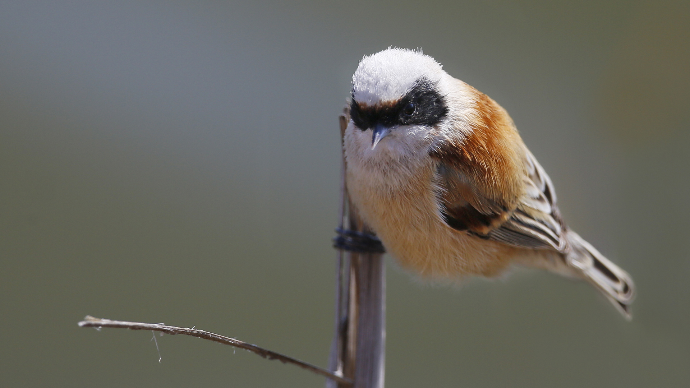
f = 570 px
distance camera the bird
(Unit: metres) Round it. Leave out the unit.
0.13
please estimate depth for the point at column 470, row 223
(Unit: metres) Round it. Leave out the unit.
0.14
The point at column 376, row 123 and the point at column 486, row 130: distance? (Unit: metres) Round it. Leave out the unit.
0.03
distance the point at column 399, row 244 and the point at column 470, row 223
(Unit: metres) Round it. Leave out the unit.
0.02
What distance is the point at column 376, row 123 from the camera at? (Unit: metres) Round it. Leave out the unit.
0.12
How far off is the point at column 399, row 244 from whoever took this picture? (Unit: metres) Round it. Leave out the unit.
0.14
